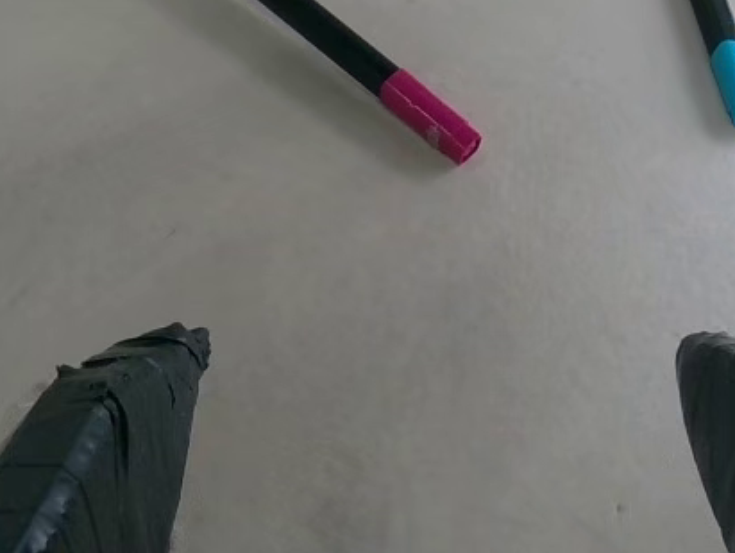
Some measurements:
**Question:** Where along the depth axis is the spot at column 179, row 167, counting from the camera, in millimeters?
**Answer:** 179

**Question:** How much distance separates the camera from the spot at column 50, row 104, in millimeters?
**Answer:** 184

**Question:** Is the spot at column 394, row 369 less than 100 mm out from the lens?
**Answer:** No

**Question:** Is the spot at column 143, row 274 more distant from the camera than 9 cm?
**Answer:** Yes

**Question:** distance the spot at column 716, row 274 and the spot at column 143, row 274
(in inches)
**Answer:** 5.7

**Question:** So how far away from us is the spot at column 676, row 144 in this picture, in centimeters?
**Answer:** 21.3

